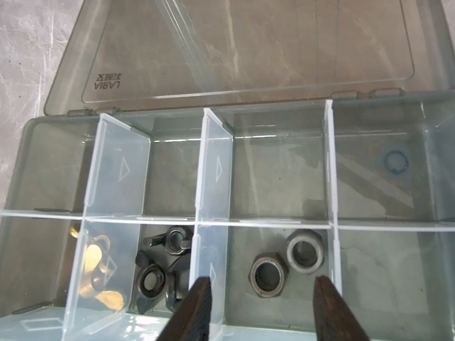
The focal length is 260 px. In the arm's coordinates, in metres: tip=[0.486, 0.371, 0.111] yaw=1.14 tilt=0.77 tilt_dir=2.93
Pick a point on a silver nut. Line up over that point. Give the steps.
Silver nut: pixel (268, 271)
Going straight down, the gripper lands at: (284, 259)
Offset right in the picture ~ -0.011 m
Offset up in the picture ~ -0.007 m
Picture right, in the arm's axes = (cos(yaw), sin(yaw)) = (cos(1.14), sin(1.14)) = (0.418, 0.909)
Picture up, in the arm's axes = (-sin(yaw), cos(yaw)) = (-0.909, 0.418)
Move = offset right * picture right + offset up * picture up = -0.011 * (0.418, 0.909) + (-0.007) * (-0.909, 0.418) = (0.002, -0.013) m
New position = tip + move = (0.486, 0.371) + (0.002, -0.013) = (0.488, 0.358) m
Length of the move = sqrt(0.002**2 + (-0.013)**2) = 0.013 m
Lined up already (within 0.02 m)? 0.013 < 0.02, so yes
